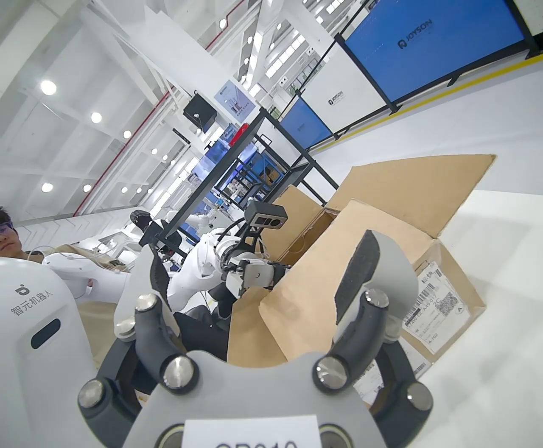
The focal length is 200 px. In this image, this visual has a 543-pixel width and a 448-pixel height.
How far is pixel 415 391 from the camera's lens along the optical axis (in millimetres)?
63

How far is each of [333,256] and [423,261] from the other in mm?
120

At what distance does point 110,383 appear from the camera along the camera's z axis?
6.2 cm

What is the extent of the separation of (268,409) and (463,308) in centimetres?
34.2

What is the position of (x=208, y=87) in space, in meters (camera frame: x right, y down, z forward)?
(-0.872, -2.047, 3.006)

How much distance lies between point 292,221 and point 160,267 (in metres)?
0.459

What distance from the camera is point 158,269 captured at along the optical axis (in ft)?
0.325

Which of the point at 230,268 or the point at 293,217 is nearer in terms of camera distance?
the point at 230,268

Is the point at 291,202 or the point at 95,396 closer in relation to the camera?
the point at 95,396

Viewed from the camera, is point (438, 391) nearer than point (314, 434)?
No

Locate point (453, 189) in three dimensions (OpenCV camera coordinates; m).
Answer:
(0.225, -0.040, 0.233)

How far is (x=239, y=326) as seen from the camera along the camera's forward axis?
0.425m

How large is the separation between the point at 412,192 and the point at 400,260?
267 mm

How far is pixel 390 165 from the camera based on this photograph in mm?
364

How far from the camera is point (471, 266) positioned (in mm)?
313

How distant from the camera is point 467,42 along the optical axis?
1.495 metres

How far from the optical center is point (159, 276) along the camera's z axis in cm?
9.7

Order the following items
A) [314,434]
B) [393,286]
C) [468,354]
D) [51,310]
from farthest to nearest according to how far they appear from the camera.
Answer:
[51,310] > [468,354] > [393,286] > [314,434]

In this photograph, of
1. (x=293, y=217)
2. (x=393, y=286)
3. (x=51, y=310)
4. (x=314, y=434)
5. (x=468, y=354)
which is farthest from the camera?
(x=293, y=217)

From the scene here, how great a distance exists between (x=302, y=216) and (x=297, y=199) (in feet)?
0.162

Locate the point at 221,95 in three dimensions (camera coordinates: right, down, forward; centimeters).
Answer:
(-68.5, -194.2, 304.0)

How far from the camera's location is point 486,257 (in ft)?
0.987

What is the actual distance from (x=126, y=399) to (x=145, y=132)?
5.955 m
